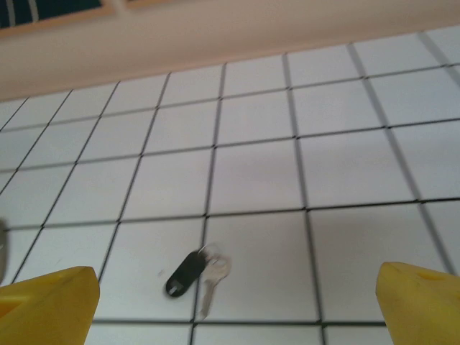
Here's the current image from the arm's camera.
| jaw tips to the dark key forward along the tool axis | 124 millimeters |
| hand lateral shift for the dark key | left by 36 millimeters |
